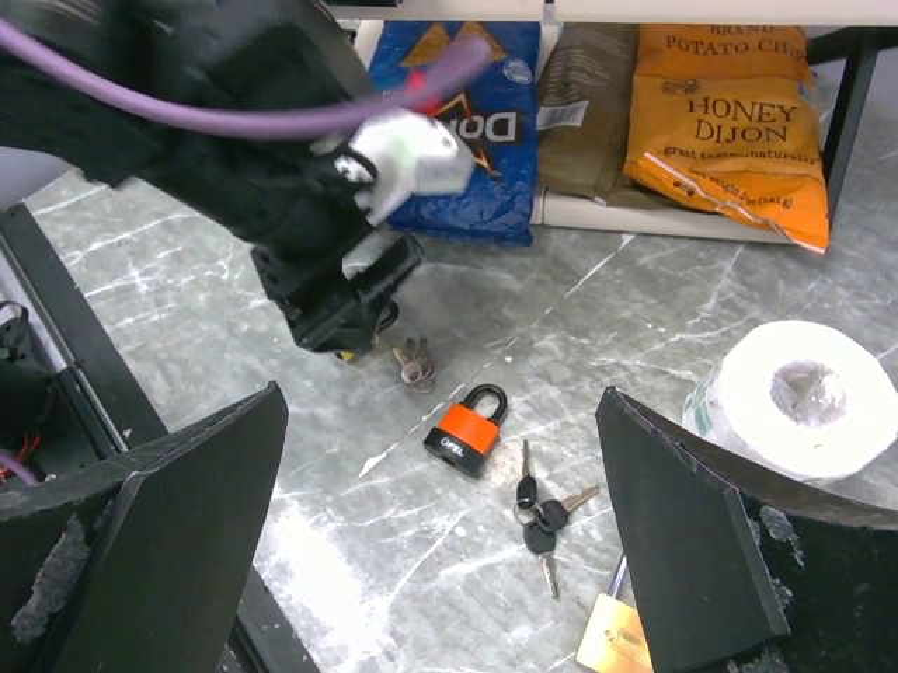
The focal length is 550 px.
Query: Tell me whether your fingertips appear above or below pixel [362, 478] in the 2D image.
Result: above
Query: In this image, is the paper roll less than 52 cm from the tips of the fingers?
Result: yes
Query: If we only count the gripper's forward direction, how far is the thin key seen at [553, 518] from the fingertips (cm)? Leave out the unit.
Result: 7.1
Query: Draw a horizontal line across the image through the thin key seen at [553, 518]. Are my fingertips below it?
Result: no
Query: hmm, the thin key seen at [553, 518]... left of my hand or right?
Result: right
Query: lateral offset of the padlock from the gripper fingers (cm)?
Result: right by 0.8
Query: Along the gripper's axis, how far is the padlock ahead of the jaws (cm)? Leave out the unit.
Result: 12.4
